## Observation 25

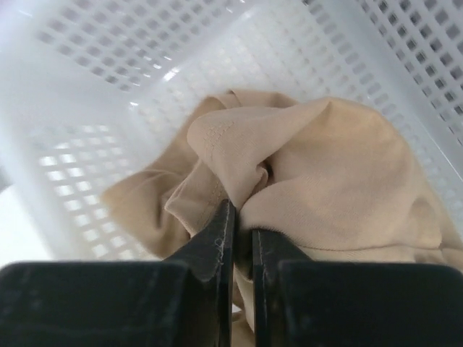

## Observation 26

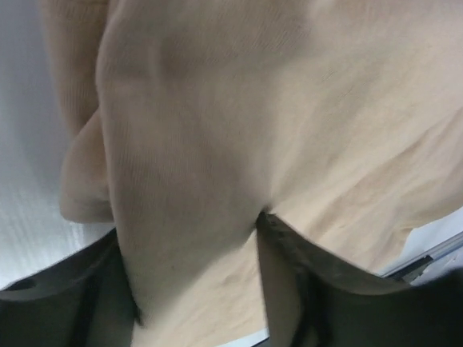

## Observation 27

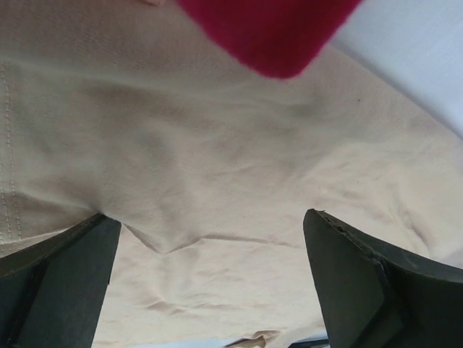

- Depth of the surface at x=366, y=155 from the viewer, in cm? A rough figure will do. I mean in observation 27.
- ~16 centimetres
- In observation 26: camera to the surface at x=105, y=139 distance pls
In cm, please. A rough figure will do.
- ~9 centimetres
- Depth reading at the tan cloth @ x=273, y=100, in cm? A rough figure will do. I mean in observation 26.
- ~11 centimetres
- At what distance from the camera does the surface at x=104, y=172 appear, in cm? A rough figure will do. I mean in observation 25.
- ~22 centimetres
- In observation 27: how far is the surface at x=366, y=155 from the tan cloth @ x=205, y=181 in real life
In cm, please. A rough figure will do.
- ~8 centimetres
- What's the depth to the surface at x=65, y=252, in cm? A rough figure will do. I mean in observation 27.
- ~9 centimetres
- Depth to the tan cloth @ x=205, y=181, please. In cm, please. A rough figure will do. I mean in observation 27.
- ~15 centimetres
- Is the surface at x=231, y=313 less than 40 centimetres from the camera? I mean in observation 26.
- Yes
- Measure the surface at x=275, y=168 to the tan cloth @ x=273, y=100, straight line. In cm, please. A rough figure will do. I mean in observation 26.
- ~3 centimetres
